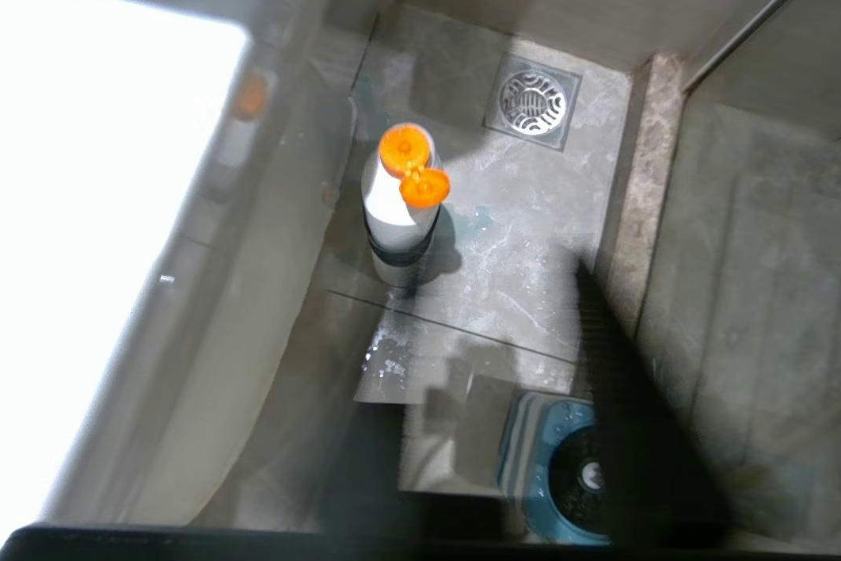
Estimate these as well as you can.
The true width of the floor drain @ column 533, row 97 is 9.7 centimetres.
The estimated depth of the white cleaner bottle @ column 406, row 184 from the camera is 30.8 centimetres.
